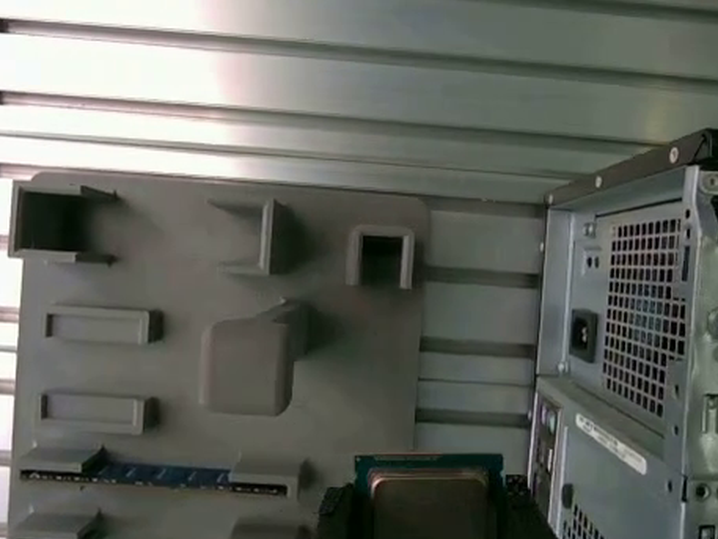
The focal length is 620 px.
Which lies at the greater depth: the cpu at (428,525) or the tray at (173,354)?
The tray, I'd say.
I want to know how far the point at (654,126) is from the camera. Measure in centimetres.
34.5cm.
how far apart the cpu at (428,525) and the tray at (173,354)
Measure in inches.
Around 9.1in.
